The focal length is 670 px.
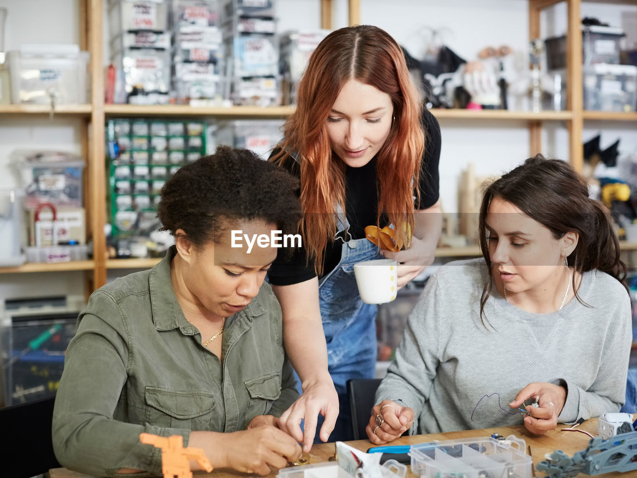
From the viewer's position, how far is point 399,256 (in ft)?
3.54

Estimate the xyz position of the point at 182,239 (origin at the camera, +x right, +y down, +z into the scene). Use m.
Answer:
(-0.21, 0.00, 1.02)

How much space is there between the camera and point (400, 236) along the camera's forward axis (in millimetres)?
1075

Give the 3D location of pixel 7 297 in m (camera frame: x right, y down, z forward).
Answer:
(-1.17, 0.22, 2.52)

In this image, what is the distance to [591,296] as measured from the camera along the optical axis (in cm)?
136

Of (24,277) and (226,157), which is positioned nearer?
(226,157)

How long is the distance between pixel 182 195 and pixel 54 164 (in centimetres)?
155

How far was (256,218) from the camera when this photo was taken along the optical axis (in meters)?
0.96

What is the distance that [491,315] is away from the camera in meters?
1.35

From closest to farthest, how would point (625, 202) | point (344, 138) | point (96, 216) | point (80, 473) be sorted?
point (80, 473) < point (344, 138) < point (96, 216) < point (625, 202)

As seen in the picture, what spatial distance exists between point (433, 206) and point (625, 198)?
1651 mm

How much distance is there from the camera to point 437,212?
1.34 meters

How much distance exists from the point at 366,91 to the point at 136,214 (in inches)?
56.4

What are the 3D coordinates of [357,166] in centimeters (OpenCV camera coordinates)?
(7, -14, 127)

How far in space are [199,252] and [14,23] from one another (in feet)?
6.28

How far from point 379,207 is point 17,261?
1.54 metres

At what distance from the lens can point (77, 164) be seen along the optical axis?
2381 mm

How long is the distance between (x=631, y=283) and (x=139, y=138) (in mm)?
1946

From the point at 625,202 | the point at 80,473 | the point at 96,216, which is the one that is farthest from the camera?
the point at 625,202

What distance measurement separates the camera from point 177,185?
102 cm

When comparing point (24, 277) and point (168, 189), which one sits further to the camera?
point (24, 277)

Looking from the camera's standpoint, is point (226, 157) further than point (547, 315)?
No

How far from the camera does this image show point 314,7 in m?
2.77
